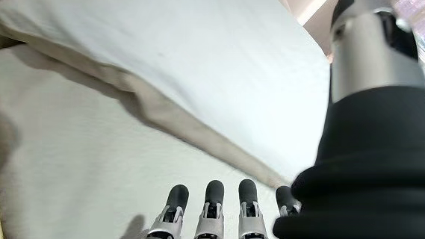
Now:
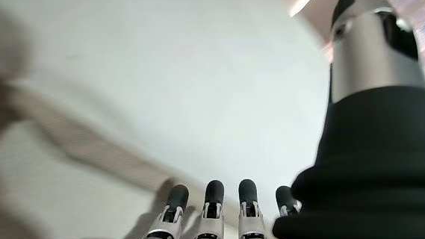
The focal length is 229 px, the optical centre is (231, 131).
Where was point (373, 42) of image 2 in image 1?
on the gripper
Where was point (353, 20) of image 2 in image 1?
on the gripper
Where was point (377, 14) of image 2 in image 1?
on the gripper
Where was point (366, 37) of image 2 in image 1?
on the gripper
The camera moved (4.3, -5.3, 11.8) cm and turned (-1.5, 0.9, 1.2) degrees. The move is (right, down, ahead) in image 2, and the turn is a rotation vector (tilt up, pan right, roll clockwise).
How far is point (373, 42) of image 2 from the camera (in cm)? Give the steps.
Same point in image 1: it moves with the camera, so can't triangulate
Estimated depth: about 7.7 cm
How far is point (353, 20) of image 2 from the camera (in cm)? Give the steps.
Same point in image 1: it moves with the camera, so can't triangulate
Estimated depth: about 8.7 cm
